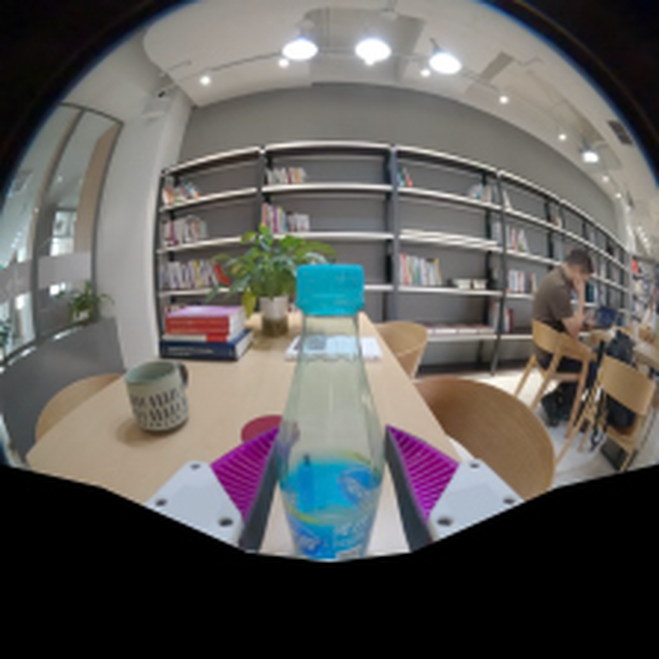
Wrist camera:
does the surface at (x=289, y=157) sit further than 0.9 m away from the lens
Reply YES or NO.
YES

